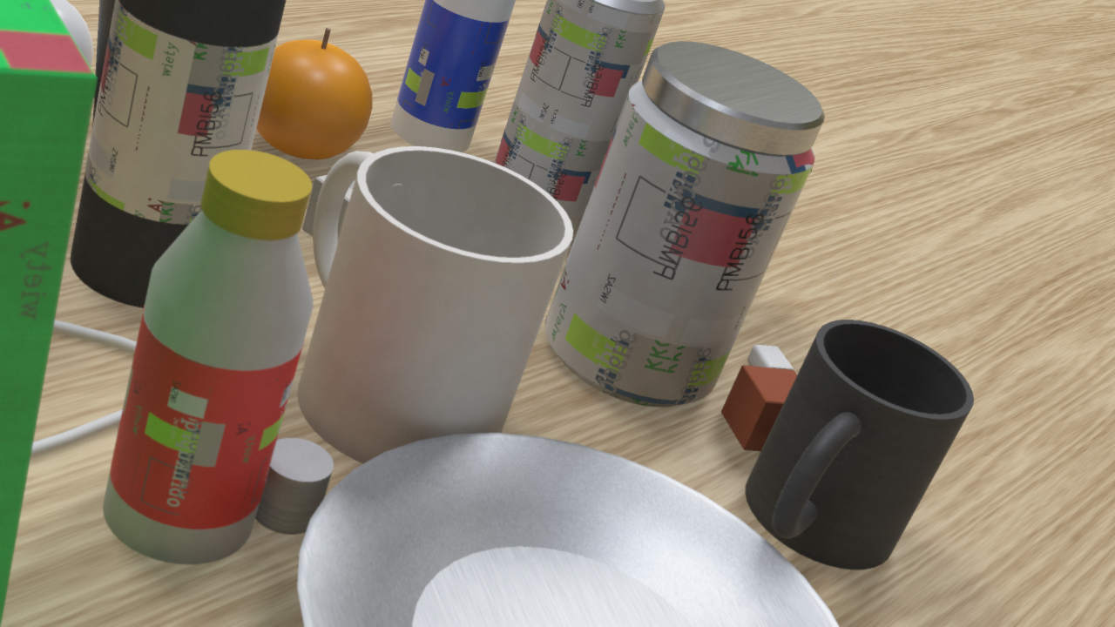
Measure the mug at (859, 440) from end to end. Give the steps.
Physical size ~ 9.9 cm
Endpoints: (802, 555), (911, 337)
Size in pixels = sqrt((911 - 802)**2 + (555 - 337)**2) = 244 px
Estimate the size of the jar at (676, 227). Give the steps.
Physical size ~ 15.4 cm
Endpoints: (604, 392), (752, 57)
Size in pixels = sqrt((752 - 604)**2 + (392 - 57)**2) = 366 px
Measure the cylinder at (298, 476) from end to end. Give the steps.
Physical size ~ 3.2 cm
Endpoints: (283, 533), (308, 440)
Size in pixels = sqrt((308 - 283)**2 + (533 - 440)**2) = 96 px
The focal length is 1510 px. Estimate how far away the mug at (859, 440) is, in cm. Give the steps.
Depth = focal length * physical size / size in pixels = 1510 * 9.9 / 244 = 61.3 cm
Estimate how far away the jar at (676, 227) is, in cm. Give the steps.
Depth = focal length * physical size / size in pixels = 1510 * 15.4 / 366 = 63.5 cm
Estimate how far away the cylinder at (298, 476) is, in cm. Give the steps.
Depth = focal length * physical size / size in pixels = 1510 * 3.2 / 96 = 50.3 cm
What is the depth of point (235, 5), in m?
0.535
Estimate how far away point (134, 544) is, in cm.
47.8
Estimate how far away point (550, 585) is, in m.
0.522
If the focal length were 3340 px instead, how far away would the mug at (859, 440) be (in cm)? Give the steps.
Depth = focal length * physical size / size in pixels = 3340 * 9.9 / 244 = 135.5 cm
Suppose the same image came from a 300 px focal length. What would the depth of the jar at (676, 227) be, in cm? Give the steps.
Depth = focal length * physical size / size in pixels = 300 * 15.4 / 366 = 12.6 cm
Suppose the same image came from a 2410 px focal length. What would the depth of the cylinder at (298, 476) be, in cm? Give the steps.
Depth = focal length * physical size / size in pixels = 2410 * 3.2 / 96 = 80.3 cm
